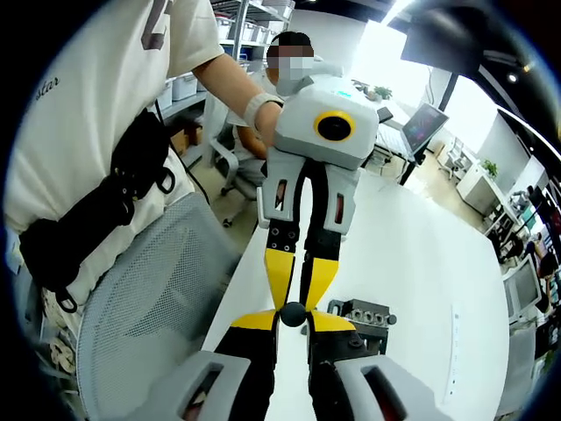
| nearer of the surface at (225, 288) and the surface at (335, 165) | The surface at (335, 165). |
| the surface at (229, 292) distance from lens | 31 centimeters. |
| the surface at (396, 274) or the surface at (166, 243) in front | The surface at (166, 243). |
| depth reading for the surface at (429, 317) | 31 centimeters. |
